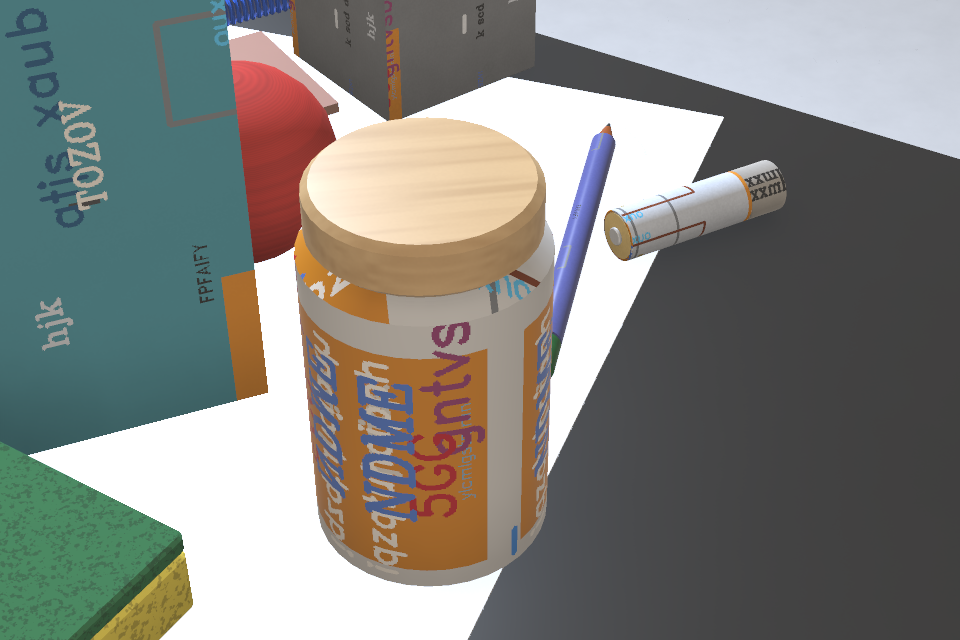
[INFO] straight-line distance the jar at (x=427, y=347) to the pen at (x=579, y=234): 18 centimetres.
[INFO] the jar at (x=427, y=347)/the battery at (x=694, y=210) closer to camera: The jar.
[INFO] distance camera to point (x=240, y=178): 44 centimetres.
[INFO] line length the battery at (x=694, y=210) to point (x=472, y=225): 20 centimetres.
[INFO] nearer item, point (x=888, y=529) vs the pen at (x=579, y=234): Point (x=888, y=529).
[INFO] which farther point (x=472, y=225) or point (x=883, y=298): Point (x=883, y=298).
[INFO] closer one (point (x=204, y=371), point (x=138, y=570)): Point (x=138, y=570).
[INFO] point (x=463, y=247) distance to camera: 36 centimetres.
